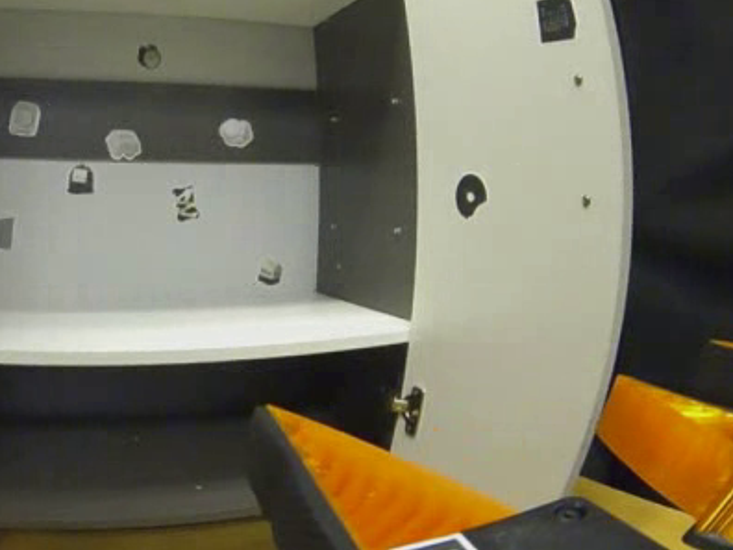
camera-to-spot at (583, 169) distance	41.9 centimetres
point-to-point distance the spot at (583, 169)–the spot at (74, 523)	56.0 centimetres
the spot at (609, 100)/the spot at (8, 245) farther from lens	the spot at (8, 245)
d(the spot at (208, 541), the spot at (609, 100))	67.2 centimetres
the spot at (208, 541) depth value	66.8 centimetres
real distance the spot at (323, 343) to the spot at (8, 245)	42.3 centimetres
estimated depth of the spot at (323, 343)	57.3 centimetres
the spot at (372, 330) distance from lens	61.2 centimetres
